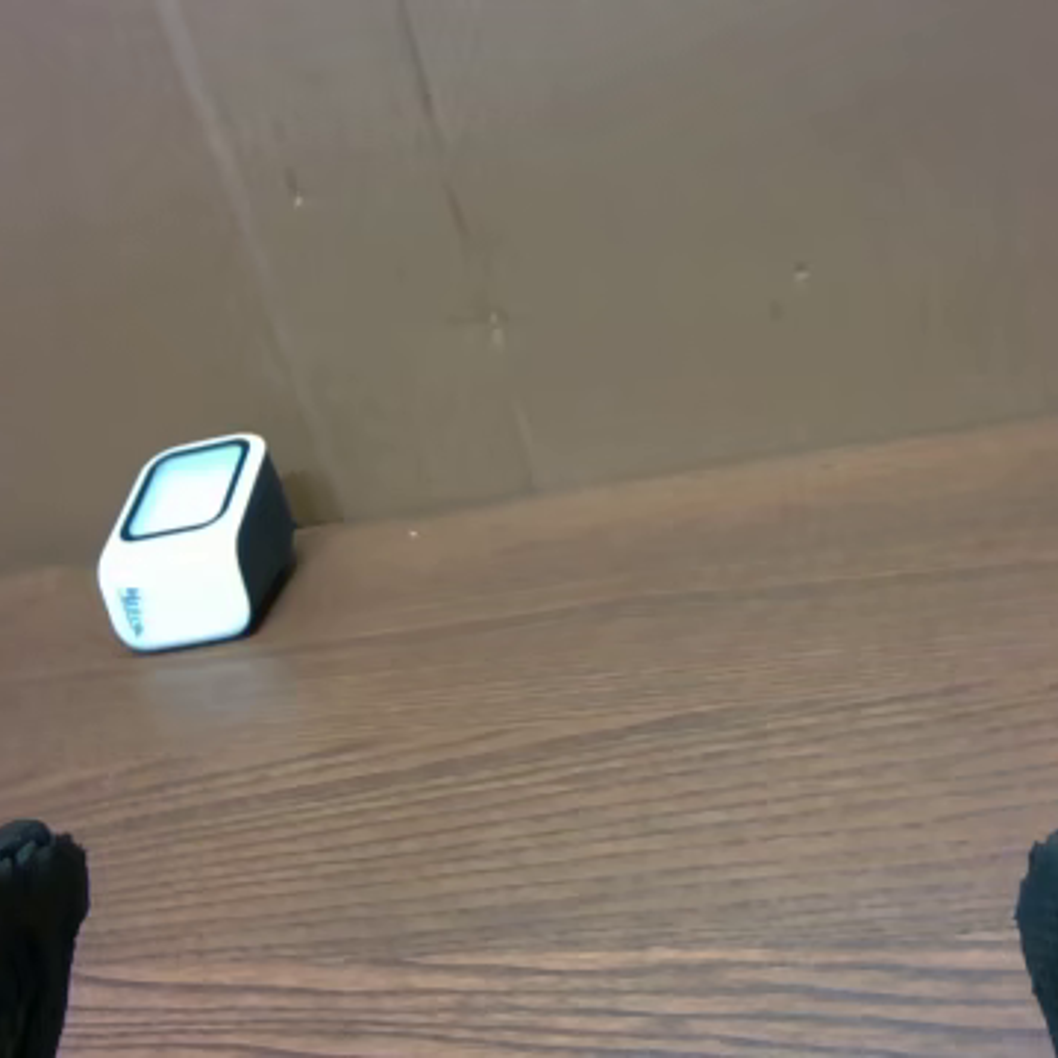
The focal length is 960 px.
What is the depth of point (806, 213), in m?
0.549
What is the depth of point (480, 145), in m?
0.562
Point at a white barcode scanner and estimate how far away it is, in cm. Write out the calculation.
Pixel: (198, 553)
Edge pixels: (101, 562), (291, 524)
Apparent span = sqrt((291 - 101)^2 + (562 - 524)^2) = 194 px
Physical span ≈ 11.6 cm
Depth = focal length * physical span / apparent span = 960 * 11.6 / 194 = 57.4 cm
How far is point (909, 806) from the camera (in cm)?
33.3
